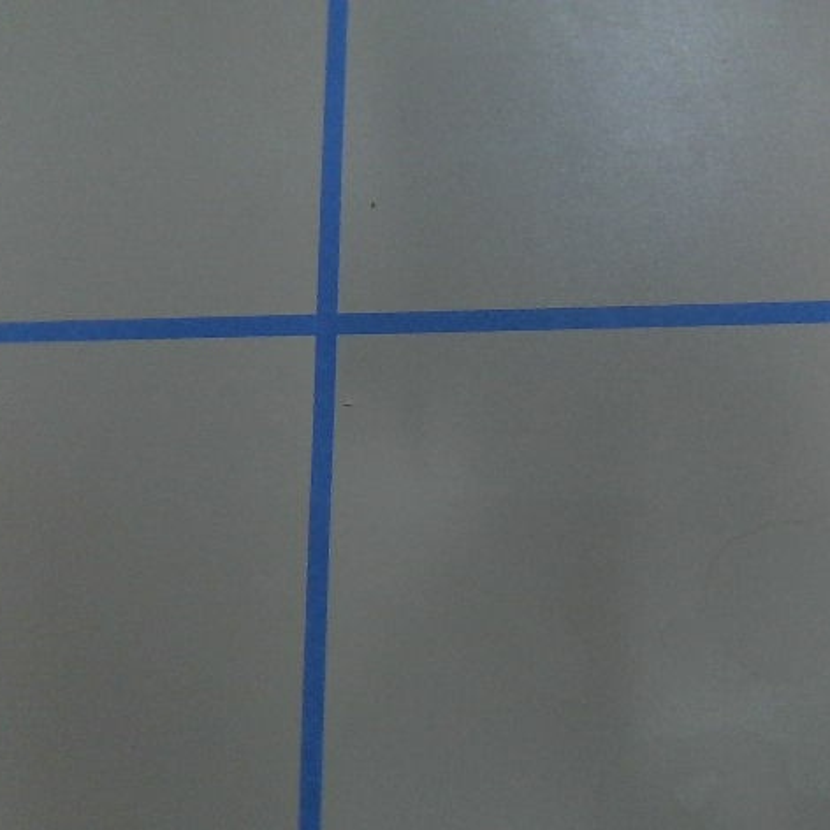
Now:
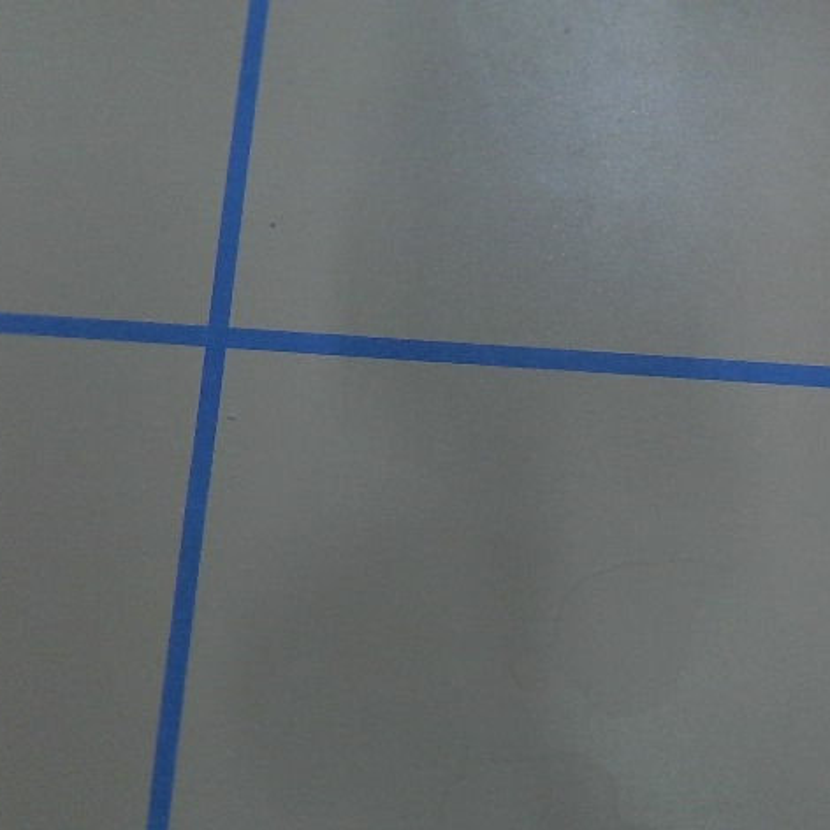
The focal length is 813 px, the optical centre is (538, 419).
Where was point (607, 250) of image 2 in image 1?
[720, 198]
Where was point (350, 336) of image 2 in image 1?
[461, 312]
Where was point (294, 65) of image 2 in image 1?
[379, 42]
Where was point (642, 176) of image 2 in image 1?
[750, 117]
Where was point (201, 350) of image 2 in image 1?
[312, 339]
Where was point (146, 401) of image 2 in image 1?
[261, 396]
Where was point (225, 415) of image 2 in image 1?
[341, 403]
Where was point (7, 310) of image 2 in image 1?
[115, 316]
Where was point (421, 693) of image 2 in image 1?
[567, 673]
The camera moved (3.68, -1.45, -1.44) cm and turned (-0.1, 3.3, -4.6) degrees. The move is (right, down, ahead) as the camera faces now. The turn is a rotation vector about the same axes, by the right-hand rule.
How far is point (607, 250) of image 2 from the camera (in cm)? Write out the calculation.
In image 1: (720, 198)
Lens distortion: small
Without the rotation = (720, 198) rotated by (0.1, -3.3, 4.6) degrees = (688, 212)
Disparity in x = 688 - 607 = 81 px
Pixels from centre = 688 - 538 = 150 px
Depth = (focal length * move right - pixels from centre * move ahead) / disparity = (813 * 3.68 - 150 * (-1.44)) / 81 = (2991.84 - (-216)) / 81 = 3207.84 / 81 = 39.6 cm
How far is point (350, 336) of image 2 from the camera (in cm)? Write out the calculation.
In image 1: (461, 312)
Lens distortion: small
Without the rotation = (461, 312) rotated by (0.1, -3.3, 4.6) degrees = (422, 302)
Disparity in x = 422 - 350 = 72 px
Pixels from centre = 422 - 538 = -116 px
Depth = (focal length * move right - pixels from centre * move ahead) / disparity = (813 * 3.68 - (-116) * (-1.44)) / 72 = (2991.84 - 167.04) / 72 = 2824.8 / 72 = 39.2 cm
